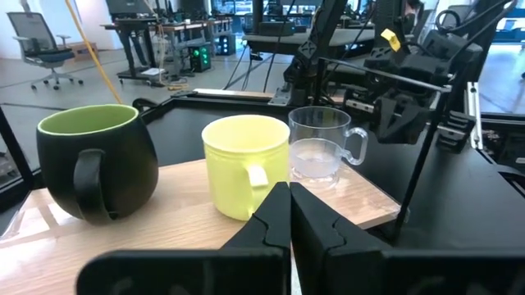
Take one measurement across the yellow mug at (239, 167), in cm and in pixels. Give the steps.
True size ≈ 8.1 cm
Edges: (207, 167), (288, 167)
Size in pixels = 288 − 207 = 81 px
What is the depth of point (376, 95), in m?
0.448
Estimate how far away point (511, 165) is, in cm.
62.5
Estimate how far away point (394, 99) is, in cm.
39.5
